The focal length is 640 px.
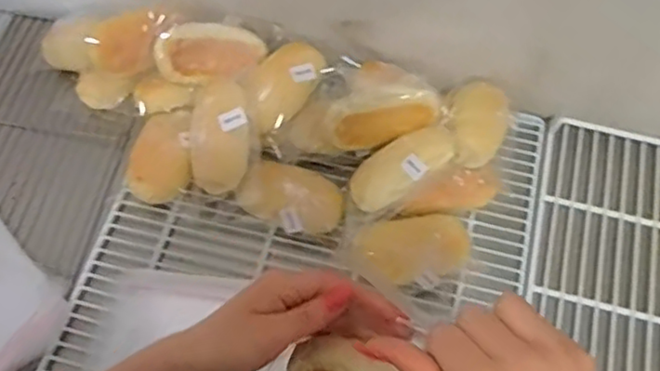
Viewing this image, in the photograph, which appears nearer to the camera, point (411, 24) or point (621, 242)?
point (411, 24)

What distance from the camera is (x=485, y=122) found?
741 mm

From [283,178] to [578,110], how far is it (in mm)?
376

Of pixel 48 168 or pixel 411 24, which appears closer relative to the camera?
pixel 411 24

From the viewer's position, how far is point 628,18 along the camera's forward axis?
62.3 centimetres

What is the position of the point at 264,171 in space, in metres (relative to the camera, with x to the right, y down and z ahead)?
(-0.074, -0.016, 0.728)

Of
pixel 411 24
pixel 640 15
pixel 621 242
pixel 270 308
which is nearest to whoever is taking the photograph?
pixel 270 308

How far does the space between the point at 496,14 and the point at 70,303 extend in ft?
1.796

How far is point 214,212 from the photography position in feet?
2.442

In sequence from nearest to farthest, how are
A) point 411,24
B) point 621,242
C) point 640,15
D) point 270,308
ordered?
point 270,308 → point 640,15 → point 411,24 → point 621,242

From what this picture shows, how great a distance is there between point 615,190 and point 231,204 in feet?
1.548

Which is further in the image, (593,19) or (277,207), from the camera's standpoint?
(277,207)

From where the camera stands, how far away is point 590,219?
0.773 m

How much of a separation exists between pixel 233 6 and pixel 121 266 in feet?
1.075

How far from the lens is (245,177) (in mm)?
735

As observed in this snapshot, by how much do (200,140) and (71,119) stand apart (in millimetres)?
204

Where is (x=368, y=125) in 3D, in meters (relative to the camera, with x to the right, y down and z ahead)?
(0.044, -0.069, 0.729)

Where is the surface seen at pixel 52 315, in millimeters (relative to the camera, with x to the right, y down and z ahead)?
(-296, 139, 685)

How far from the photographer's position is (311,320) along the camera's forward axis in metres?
0.375

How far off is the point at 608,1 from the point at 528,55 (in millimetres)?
105

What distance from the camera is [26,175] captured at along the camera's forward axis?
78.8 cm

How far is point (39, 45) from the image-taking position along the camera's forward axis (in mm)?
844

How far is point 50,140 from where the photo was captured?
0.808 m
